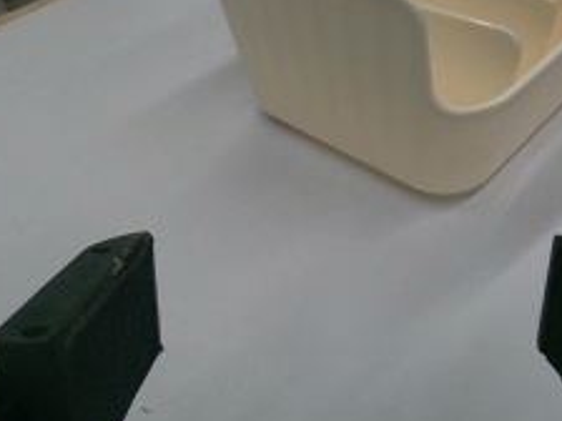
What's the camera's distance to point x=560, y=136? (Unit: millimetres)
238

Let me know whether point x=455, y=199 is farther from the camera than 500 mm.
No.

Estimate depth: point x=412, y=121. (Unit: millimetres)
198

